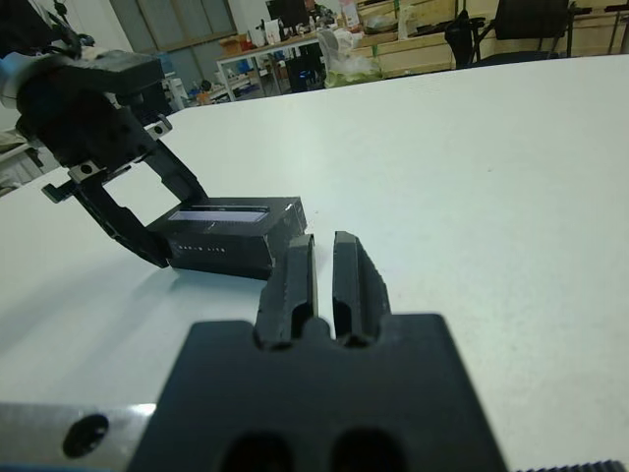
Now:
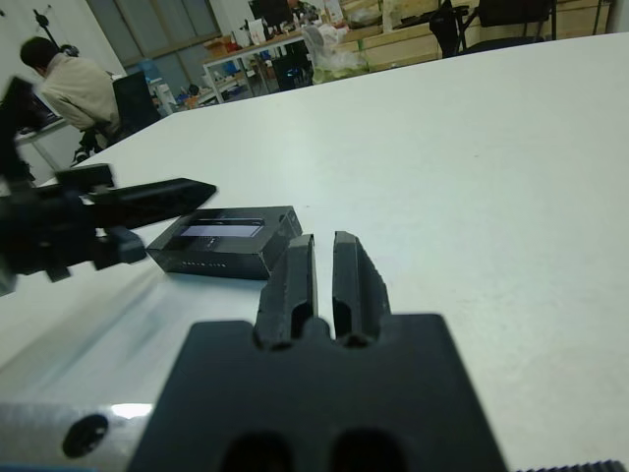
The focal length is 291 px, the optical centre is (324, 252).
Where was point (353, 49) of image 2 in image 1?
[367, 55]
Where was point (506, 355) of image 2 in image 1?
[510, 374]
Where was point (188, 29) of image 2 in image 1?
[204, 26]
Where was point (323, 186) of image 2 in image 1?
[332, 190]
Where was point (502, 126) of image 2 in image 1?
[515, 140]
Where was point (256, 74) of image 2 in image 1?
[268, 73]
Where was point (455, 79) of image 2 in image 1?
[469, 90]
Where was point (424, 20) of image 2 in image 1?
[439, 29]
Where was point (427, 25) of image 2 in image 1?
[442, 34]
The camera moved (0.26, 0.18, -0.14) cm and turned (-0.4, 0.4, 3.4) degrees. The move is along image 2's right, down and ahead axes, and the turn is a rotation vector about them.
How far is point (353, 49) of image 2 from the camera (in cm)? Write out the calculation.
Match in image 1: (367, 55)
Lens distortion: small
Without the rotation = (367, 55) rotated by (0.4, -0.4, -3.4) degrees = (353, 50)
Shift in y = 50 - 49 = 1 px, too small to triangulate
Estimated depth: about 226.6 cm
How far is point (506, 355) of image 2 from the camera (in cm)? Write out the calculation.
Match in image 1: (510, 374)
Lens distortion: small
Without the rotation = (510, 374) rotated by (0.4, -0.4, -3.4) degrees = (513, 360)
Shift in x = 513 - 506 = 7 px, too small to triangulate
Estimated depth: about 12.7 cm
